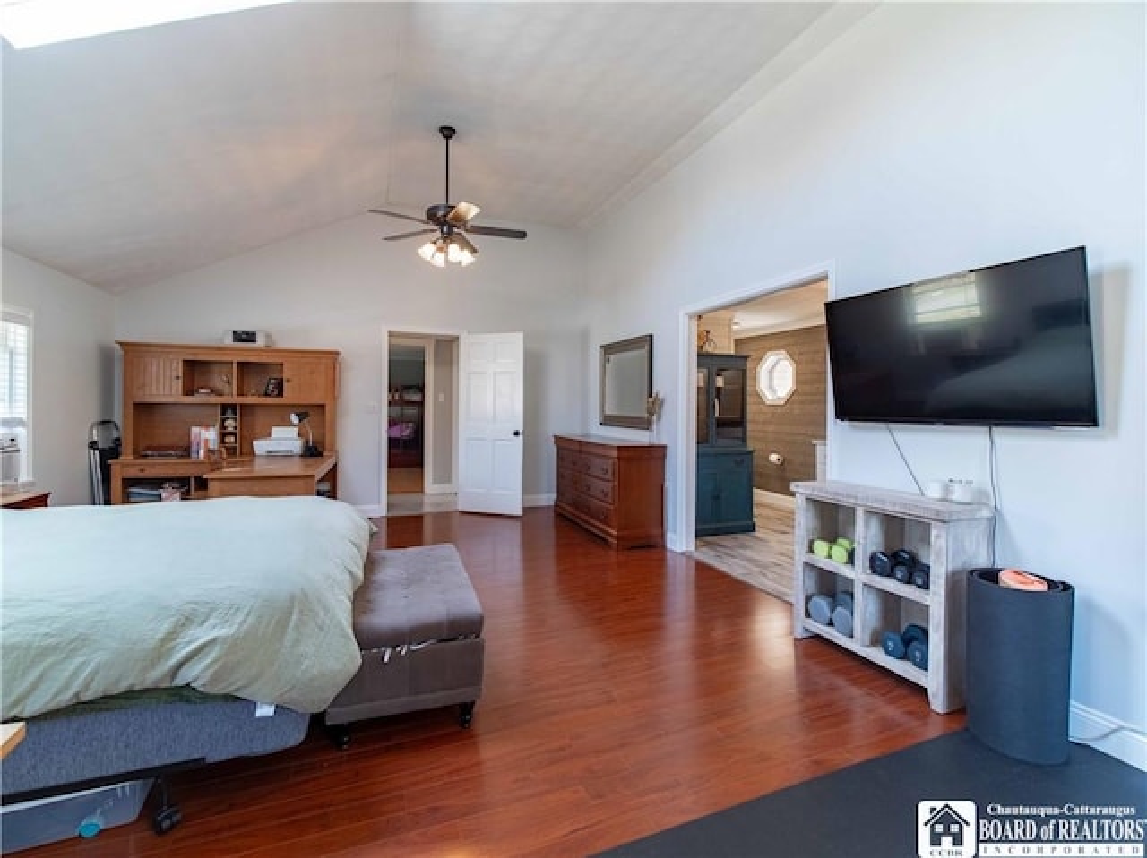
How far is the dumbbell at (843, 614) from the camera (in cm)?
276.6
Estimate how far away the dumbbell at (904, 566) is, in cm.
248.4
